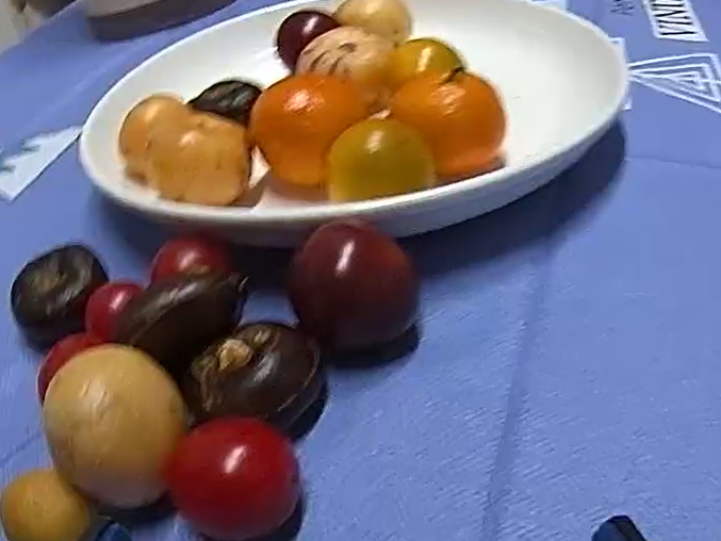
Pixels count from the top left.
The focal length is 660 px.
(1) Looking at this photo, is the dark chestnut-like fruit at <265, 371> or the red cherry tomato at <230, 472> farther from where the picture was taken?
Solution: the dark chestnut-like fruit
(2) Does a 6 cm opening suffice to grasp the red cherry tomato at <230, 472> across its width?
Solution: yes
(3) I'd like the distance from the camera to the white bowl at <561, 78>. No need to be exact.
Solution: 29 cm
